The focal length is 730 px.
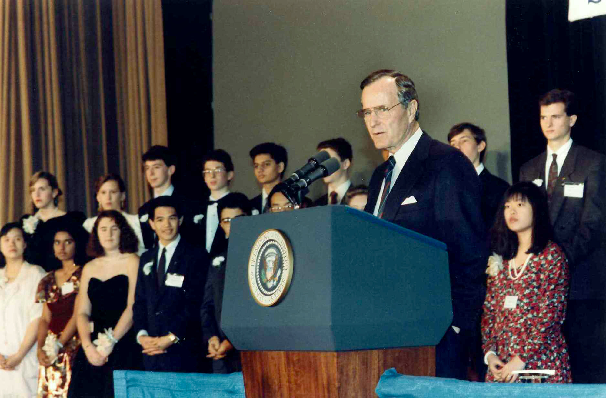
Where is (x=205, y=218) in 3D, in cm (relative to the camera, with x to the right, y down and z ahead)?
(-66, 13, 488)

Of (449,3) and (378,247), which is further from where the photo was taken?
(449,3)

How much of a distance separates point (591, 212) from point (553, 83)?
922mm

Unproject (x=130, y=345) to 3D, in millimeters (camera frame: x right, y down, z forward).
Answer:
(-1095, 929, 4625)

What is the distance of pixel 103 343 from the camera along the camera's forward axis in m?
4.55

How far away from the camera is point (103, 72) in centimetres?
708

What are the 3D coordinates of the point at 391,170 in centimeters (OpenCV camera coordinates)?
(26, -9, 216)

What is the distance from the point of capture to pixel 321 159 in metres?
1.82

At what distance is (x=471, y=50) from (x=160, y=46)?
123 inches

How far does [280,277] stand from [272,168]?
3543 millimetres

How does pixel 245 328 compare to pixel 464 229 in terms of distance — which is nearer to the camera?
pixel 245 328

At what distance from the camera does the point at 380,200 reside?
2.13 meters

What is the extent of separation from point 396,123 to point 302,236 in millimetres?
759

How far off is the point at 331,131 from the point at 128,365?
262 cm

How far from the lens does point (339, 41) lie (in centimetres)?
609

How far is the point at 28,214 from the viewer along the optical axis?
18.2 feet

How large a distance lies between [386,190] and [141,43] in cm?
537

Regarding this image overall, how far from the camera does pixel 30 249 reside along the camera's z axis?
5.31m

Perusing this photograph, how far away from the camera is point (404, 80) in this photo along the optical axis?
2.16 m

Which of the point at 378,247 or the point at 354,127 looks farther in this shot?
the point at 354,127

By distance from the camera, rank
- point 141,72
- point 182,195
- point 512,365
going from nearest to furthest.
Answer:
point 512,365
point 182,195
point 141,72

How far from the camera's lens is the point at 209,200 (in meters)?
4.98

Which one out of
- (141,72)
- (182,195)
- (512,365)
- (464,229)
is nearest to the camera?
(464,229)
